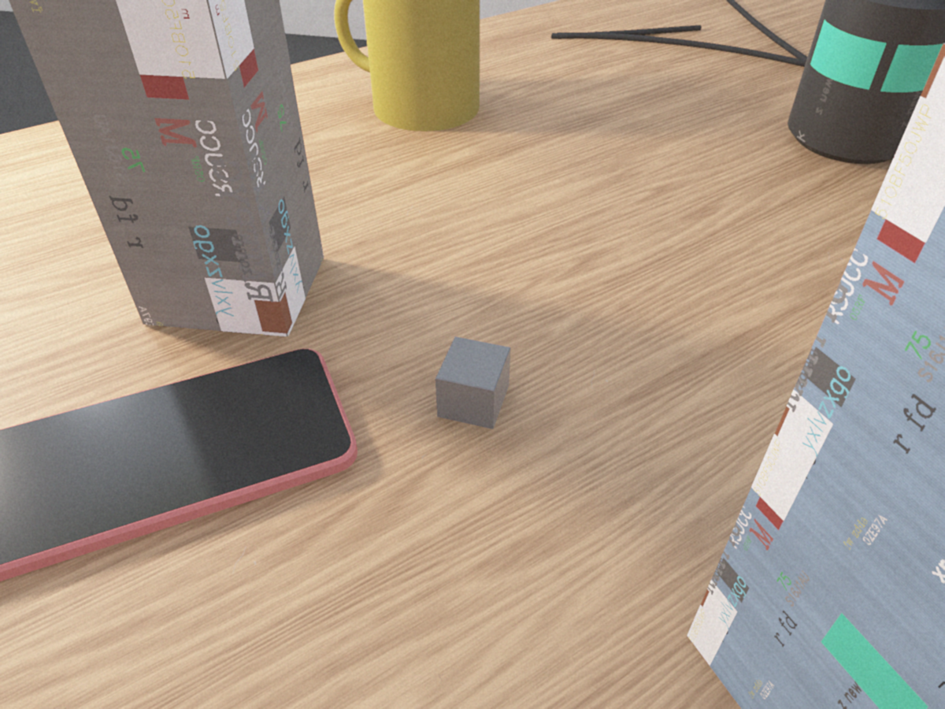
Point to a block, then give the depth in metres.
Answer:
(472, 382), 0.304 metres

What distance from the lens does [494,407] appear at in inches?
12.23

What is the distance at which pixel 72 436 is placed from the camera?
305 mm

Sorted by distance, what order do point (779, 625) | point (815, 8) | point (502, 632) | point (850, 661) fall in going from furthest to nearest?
point (815, 8) → point (502, 632) → point (779, 625) → point (850, 661)

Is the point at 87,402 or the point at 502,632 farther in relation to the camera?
the point at 87,402

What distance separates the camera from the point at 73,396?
333 millimetres

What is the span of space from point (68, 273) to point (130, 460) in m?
0.157

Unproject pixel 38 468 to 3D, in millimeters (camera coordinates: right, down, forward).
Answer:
(-173, 45, 293)

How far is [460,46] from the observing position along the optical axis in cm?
48.6

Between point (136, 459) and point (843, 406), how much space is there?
0.847 ft

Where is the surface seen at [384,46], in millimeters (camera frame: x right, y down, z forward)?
(-58, -203, 484)

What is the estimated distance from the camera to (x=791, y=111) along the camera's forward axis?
0.503 metres

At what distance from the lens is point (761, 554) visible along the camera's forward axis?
0.197 meters

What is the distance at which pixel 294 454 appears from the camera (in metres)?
0.298

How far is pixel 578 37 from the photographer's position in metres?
0.638

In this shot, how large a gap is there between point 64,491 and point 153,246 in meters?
0.113

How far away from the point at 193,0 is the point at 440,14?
243 millimetres

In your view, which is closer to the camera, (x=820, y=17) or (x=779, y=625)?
(x=779, y=625)
